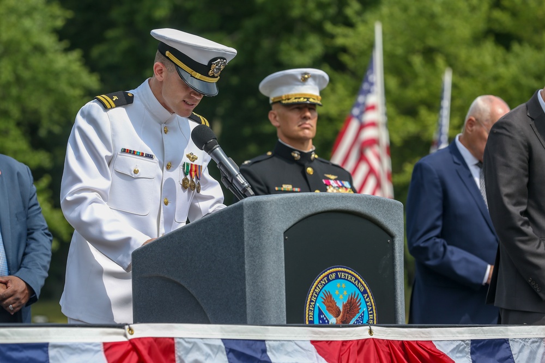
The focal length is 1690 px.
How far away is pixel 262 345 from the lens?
5180mm

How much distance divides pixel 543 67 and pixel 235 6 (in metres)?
14.8

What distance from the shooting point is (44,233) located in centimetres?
941

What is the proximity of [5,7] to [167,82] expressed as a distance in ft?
98.3

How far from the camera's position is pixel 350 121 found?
2233cm

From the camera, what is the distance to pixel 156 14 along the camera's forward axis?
40.5 m

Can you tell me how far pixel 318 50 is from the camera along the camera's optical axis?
41.6 metres

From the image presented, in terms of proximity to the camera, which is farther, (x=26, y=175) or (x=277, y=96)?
(x=277, y=96)

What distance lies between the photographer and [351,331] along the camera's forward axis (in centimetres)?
544

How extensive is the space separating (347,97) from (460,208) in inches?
1096

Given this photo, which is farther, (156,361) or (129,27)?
(129,27)

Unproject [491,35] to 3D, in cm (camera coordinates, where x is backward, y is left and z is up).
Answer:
(-3944, -512, 341)

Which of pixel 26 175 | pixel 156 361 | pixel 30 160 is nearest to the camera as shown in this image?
pixel 156 361

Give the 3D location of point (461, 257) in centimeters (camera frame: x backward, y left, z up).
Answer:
(-995, -111, -45)

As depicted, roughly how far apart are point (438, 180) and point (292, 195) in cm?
522

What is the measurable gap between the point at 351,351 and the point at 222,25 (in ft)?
134

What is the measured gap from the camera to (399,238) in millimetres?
5812

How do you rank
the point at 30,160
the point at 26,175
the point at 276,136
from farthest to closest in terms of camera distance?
the point at 276,136 > the point at 30,160 > the point at 26,175

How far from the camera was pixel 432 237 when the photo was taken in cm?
1020

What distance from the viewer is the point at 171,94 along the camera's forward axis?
22.3ft

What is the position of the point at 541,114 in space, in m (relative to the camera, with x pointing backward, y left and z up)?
(-7.56, -1.20, 0.30)

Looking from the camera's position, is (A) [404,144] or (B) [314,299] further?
(A) [404,144]

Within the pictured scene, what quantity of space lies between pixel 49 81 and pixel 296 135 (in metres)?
26.4
